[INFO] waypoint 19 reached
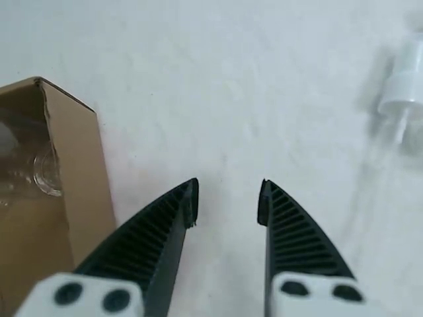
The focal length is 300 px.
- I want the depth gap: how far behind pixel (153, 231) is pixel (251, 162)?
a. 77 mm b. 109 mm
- a. 77 mm
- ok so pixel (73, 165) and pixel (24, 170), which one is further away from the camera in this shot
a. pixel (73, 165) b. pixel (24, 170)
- b. pixel (24, 170)
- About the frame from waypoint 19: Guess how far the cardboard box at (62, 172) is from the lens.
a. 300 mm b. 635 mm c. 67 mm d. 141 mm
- d. 141 mm
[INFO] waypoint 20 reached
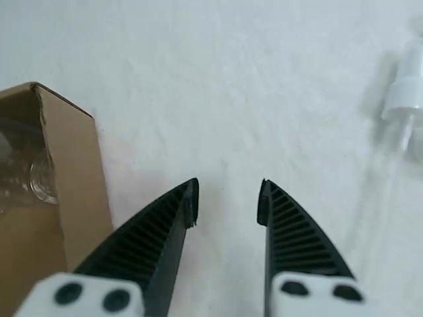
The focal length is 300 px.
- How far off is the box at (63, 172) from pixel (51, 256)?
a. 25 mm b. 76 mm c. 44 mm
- b. 76 mm
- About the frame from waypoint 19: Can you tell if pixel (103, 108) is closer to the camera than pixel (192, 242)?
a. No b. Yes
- a. No
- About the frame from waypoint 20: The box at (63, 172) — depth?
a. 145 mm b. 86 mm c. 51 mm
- a. 145 mm
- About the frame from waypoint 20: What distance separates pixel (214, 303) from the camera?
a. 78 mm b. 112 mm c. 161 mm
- c. 161 mm
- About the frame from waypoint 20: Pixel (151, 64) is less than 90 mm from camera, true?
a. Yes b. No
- b. No
